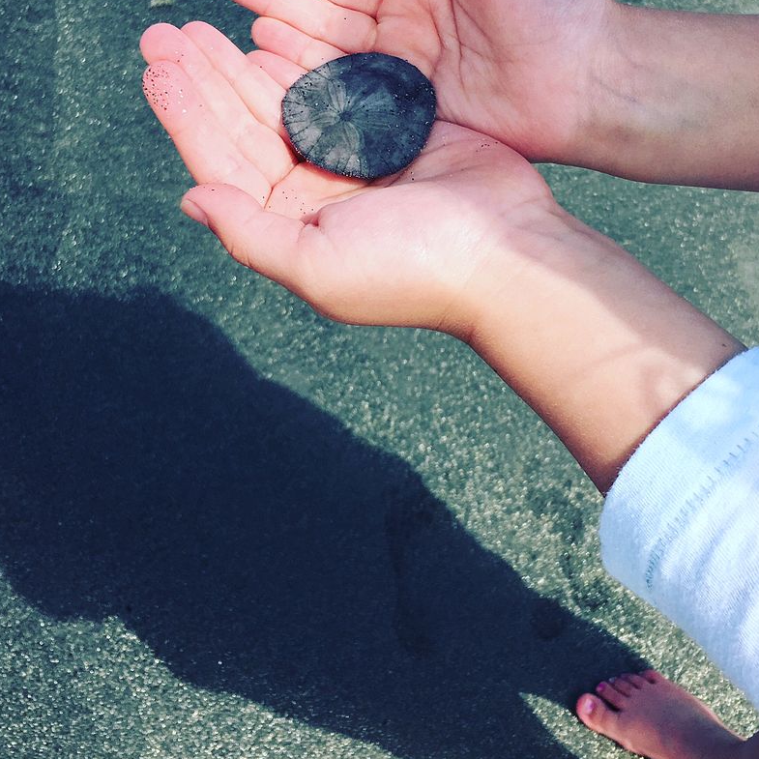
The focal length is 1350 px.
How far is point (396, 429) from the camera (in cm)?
60.3
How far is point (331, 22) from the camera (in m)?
0.567
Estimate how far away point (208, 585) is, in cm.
57.6
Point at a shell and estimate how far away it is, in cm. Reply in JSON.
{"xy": [361, 114], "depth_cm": 53.5}
